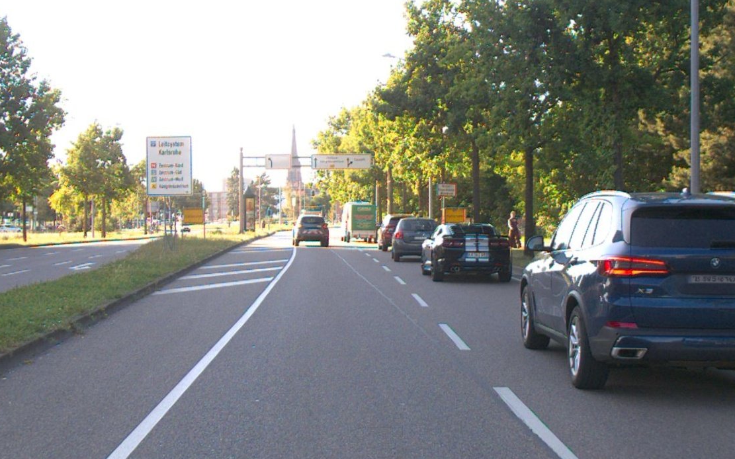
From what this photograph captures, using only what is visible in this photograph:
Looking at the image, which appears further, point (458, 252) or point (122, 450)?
point (458, 252)

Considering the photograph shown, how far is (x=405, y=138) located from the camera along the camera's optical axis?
190ft

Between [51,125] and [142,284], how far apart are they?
1880 inches

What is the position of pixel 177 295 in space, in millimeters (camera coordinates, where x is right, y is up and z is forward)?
(-3535, -1165, 19902)

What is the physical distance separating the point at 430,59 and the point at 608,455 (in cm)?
3854

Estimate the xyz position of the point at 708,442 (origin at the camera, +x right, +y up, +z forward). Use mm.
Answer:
(2336, -1387, 7340)

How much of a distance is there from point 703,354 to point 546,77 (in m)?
19.5

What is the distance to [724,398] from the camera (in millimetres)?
9141

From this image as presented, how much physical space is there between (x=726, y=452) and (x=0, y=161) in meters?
70.7

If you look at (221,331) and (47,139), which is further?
(47,139)

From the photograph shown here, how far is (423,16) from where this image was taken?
147 feet

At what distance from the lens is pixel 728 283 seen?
8.45m

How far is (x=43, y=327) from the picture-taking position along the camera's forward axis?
12353 millimetres

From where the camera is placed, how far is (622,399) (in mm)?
9109

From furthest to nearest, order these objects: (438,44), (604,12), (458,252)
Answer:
(438,44) > (458,252) > (604,12)

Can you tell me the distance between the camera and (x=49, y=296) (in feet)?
52.5

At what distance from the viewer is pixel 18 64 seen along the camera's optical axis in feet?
212

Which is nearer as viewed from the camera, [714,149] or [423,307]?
[423,307]

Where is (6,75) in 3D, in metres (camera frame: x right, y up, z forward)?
(-21.05, 8.56, 62.15)

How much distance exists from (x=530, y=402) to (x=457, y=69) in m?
35.2

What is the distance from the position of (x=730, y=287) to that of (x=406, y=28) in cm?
3860

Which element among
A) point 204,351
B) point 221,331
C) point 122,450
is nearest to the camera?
point 122,450

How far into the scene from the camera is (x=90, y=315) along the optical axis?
14.5m
